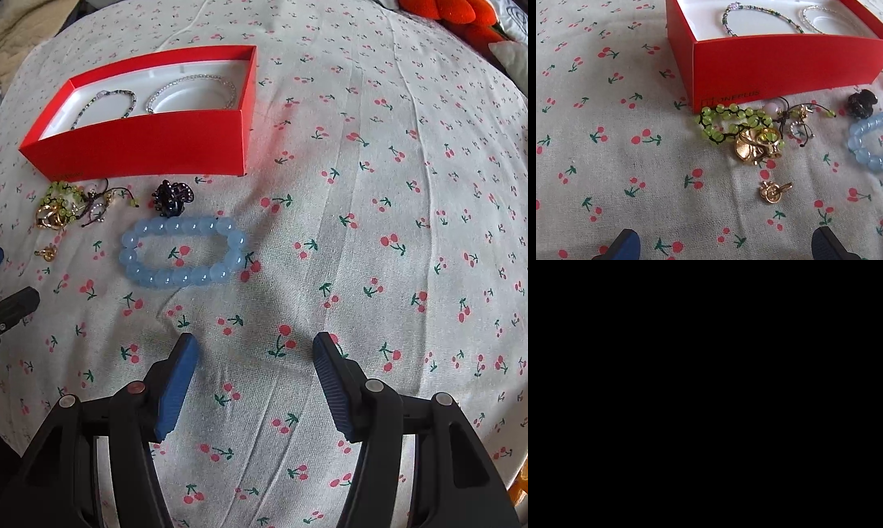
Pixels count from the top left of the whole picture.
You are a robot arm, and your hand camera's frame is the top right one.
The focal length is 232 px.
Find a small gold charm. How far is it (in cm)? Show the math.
Position in the image: (772, 191)
Edges: (774, 203), (775, 183)
Span in the image = √((775 − 774)² + (203 − 183)²) = 20 px
Real span ≈ 1.2 cm
Depth = focal length × real span ÷ span in the image = 232 × 1.2 ÷ 20 = 13.9 cm
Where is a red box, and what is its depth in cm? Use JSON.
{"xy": [790, 67], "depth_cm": 13.8}
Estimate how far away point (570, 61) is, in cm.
15.3
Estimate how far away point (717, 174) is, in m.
0.135
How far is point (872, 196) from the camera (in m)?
0.136
